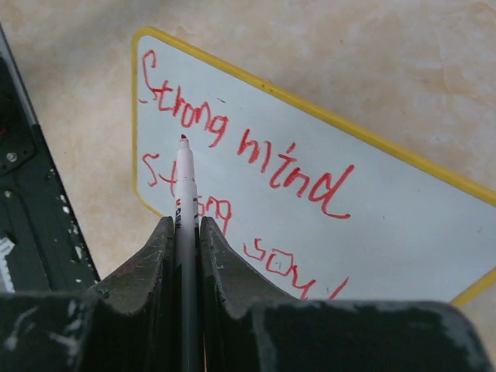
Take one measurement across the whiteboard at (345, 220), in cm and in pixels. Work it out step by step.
Actual size ≈ 30.1 cm
Endpoints: (133, 117), (484, 288)
Apparent size = sqrt((484 - 133)^2 + (288 - 117)^2) = 390 px
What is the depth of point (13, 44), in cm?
58.0
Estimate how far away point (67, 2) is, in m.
0.56
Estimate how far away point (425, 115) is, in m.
0.37
